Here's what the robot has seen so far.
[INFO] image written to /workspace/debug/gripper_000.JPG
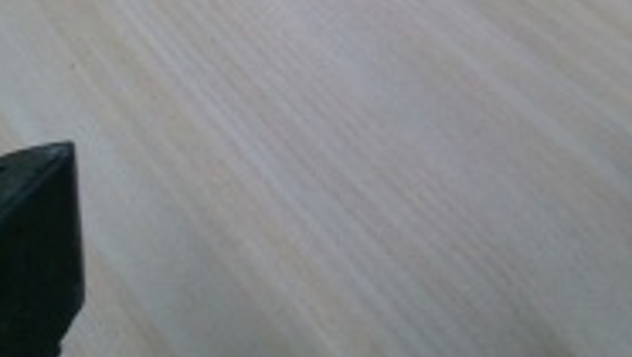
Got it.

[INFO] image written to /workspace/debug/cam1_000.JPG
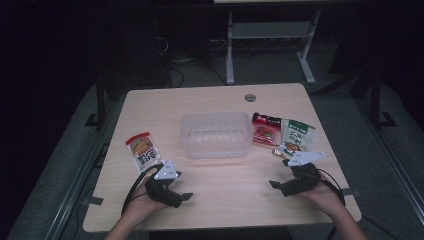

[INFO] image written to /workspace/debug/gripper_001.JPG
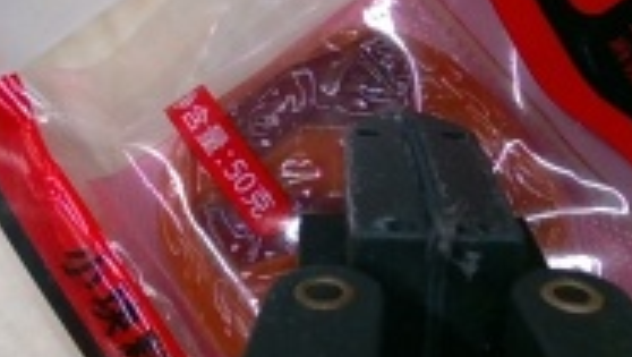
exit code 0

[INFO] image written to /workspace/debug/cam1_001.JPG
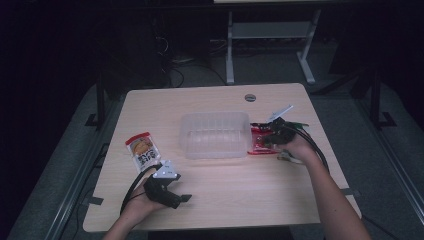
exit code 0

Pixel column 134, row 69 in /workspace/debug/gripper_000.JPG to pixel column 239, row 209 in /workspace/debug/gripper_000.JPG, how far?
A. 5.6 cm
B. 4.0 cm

B

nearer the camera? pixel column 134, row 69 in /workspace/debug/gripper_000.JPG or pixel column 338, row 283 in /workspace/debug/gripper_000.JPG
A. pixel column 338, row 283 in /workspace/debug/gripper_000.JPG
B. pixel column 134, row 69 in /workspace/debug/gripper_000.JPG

A

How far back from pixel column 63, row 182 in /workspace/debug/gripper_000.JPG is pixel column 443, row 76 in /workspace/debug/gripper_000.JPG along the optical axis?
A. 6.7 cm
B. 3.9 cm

A

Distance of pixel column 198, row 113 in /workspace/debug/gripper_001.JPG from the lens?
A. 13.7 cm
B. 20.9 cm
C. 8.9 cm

A

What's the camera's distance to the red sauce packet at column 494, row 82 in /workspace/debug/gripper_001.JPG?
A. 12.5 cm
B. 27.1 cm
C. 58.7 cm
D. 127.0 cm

A

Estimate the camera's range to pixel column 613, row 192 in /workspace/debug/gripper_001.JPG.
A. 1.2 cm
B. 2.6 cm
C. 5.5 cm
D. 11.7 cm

D

